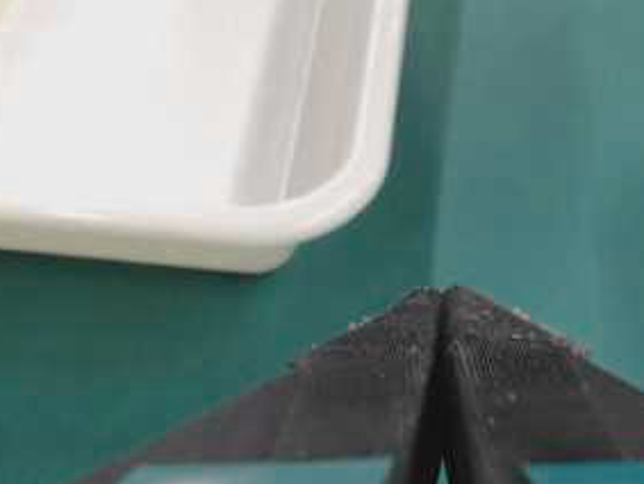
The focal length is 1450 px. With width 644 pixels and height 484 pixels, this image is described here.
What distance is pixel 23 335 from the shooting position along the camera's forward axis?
0.343m

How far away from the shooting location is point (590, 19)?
1.449 ft

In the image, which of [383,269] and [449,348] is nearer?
[449,348]

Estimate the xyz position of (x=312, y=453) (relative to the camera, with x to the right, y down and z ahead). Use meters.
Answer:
(-0.001, 0.012, 0.085)

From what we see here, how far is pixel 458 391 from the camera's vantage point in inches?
3.86

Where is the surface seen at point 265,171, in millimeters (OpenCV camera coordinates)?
(-15, -19, 386)

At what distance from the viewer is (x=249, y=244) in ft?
1.071

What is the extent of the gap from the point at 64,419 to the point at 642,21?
22.2cm

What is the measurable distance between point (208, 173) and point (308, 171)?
0.089 ft

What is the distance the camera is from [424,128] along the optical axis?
40.4 cm

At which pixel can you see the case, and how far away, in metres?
[356, 85], 0.363 metres

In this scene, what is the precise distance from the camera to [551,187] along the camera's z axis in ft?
1.270

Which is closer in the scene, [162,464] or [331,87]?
[162,464]

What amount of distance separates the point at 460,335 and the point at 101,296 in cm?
25.1

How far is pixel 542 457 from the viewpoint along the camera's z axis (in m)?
0.082

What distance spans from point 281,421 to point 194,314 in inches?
10.26

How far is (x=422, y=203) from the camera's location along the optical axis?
38.1 cm

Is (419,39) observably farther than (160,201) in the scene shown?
Yes
